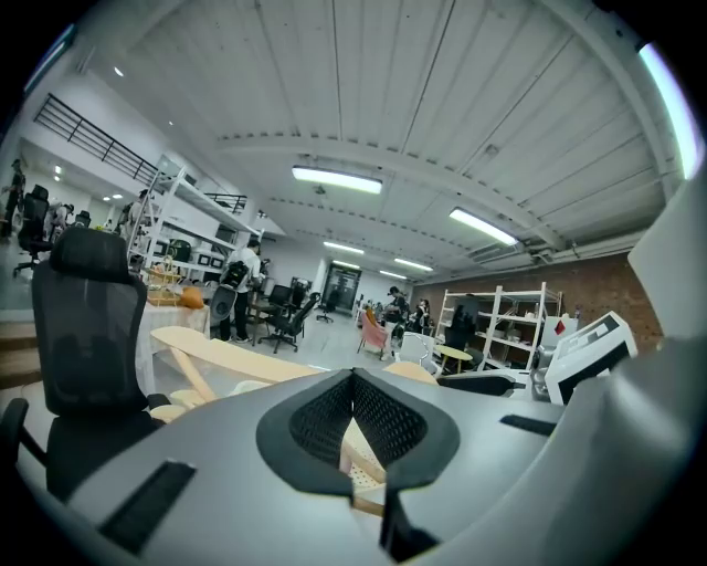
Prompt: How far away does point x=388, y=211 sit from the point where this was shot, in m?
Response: roughly 3.062 m

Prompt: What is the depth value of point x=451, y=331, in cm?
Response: roughly 288.7 cm

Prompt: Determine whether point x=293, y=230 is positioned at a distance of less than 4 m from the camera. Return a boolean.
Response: false

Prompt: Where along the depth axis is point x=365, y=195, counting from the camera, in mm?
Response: roughly 2709 mm

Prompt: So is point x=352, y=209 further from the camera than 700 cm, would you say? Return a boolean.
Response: false

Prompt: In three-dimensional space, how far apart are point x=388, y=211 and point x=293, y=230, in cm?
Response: roughly 320.6 cm

